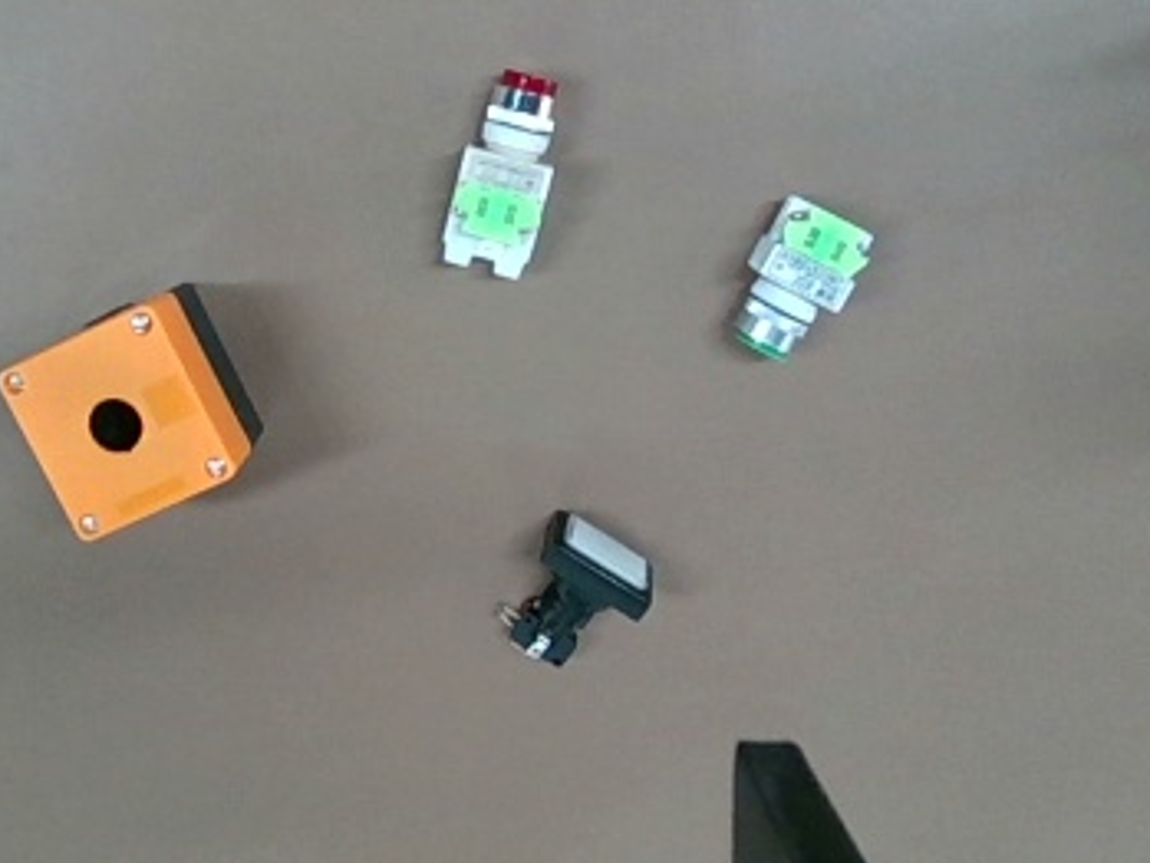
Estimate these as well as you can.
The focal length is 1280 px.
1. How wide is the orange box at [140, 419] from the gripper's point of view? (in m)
0.086 m
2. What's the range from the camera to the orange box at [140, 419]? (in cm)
52.2 cm
